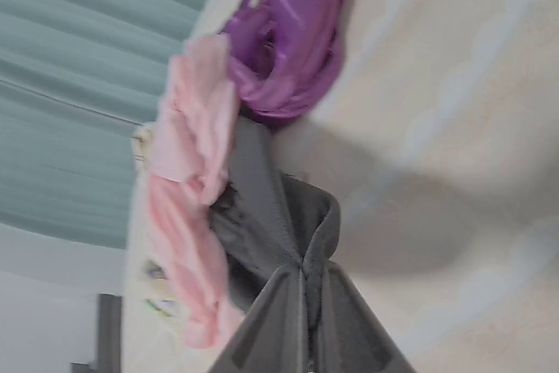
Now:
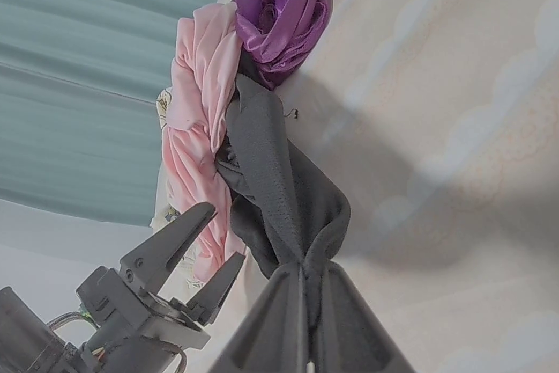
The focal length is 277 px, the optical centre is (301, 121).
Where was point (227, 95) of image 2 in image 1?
[227, 149]
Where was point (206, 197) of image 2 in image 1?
[197, 256]
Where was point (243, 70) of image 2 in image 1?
[242, 117]
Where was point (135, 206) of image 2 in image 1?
[104, 227]
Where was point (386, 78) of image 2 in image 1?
[427, 154]
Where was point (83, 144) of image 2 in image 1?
[53, 160]
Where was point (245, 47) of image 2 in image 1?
[242, 95]
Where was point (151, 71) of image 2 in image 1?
[126, 86]
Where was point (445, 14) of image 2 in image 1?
[501, 90]
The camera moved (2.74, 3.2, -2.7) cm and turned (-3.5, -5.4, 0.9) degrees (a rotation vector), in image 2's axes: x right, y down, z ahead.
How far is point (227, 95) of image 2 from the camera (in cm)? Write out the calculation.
In image 1: (227, 149)
Lens distortion: small
With the camera's turn undone = (227, 149) rotated by (3.5, 5.4, -0.9) degrees = (255, 133)
Shift in y = 133 - 95 = 38 px
Pixels from centre = 133 - 121 = 12 px
Depth = (focal length * move down - pixels from centre * move ahead) / shift = (277 * 3.2 - 12 * (-2.7)) / 38 = (886.4 - (-32.4)) / 38 = 918.8 / 38 = 24.2 cm
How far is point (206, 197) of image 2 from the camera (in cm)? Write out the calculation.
In image 1: (197, 256)
Lens distortion: too large to triangulate
Depth ≈ 25.6 cm
